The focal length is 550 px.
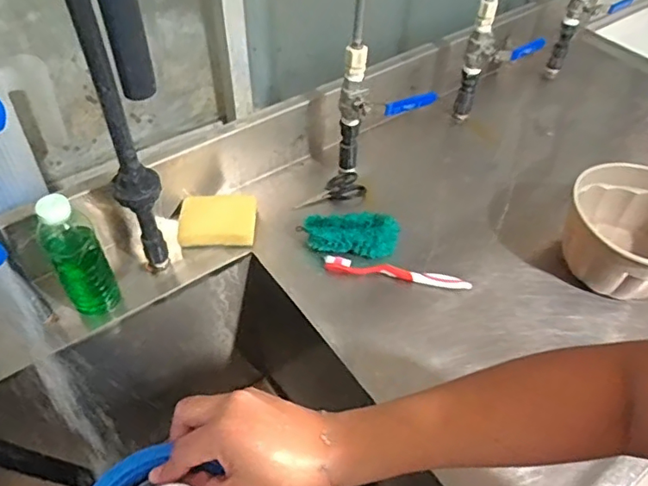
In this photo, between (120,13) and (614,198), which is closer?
(120,13)

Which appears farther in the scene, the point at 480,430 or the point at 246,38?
the point at 246,38

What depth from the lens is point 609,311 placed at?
0.694m

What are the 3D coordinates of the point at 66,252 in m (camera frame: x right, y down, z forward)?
(-0.275, 0.010, 0.582)

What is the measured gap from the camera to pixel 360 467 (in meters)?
0.367

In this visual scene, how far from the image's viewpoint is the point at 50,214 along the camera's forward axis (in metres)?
0.549

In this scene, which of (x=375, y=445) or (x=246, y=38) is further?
(x=246, y=38)

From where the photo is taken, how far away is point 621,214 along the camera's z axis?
756mm

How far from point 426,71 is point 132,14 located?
2.338ft

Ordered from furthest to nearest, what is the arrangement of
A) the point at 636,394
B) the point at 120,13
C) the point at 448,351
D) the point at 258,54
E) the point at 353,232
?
1. the point at 258,54
2. the point at 353,232
3. the point at 448,351
4. the point at 636,394
5. the point at 120,13

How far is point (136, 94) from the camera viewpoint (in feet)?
1.039

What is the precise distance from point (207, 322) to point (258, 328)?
0.164 metres

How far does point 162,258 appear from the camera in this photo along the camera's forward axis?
2.325 feet

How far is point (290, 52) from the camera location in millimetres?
844

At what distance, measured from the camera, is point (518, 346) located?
659mm

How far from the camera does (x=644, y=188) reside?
729mm

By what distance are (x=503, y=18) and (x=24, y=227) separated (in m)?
0.844

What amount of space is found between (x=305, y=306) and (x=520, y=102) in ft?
2.301

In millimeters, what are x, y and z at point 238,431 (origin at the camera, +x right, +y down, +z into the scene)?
(-57, 124, 360)

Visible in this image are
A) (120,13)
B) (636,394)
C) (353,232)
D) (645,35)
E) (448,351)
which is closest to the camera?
(120,13)

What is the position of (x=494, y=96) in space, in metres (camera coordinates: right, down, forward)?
(0.344, -0.295, 1.102)

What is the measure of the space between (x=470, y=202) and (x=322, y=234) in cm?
45.3

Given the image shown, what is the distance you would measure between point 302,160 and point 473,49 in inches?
12.29
